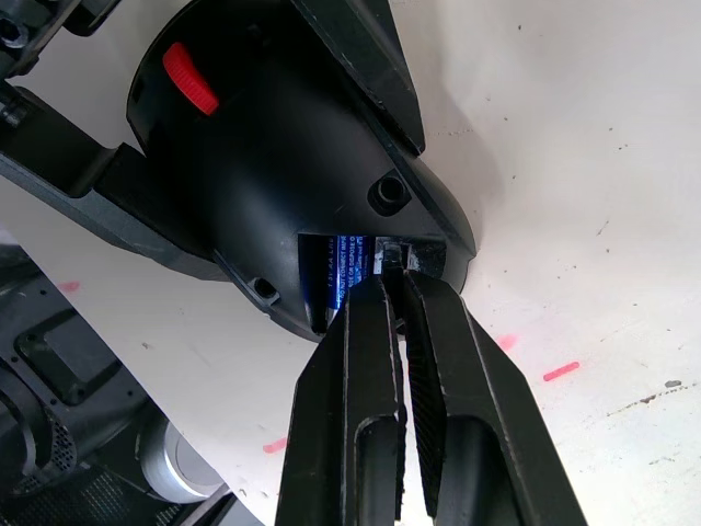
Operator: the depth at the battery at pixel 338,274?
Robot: The battery at pixel 338,274 sits about 12 centimetres away.
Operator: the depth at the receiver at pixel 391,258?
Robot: The receiver at pixel 391,258 sits about 11 centimetres away.
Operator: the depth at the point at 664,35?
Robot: The point at 664,35 sits about 10 centimetres away.
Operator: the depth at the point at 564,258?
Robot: The point at 564,258 sits about 12 centimetres away.
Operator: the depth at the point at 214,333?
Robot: The point at 214,333 sits about 16 centimetres away.
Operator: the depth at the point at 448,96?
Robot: The point at 448,96 sits about 11 centimetres away.
